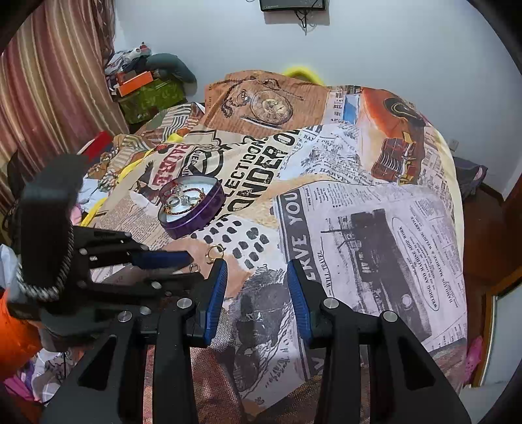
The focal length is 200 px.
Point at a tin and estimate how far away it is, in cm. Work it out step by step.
Location: (208, 208)
Edges: (157, 216), (223, 190)
Span in pixels = √((223 − 157)² + (216 − 190)²) = 71 px
Actual span ≈ 10.2 cm
Depth = focal length × actual span / span in pixels = 200 × 10.2 / 71 = 28.7 cm
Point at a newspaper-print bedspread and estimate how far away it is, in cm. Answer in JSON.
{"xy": [375, 228], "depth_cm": 21.2}
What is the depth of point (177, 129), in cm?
90.1
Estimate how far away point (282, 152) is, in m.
0.35
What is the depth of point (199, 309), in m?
0.08
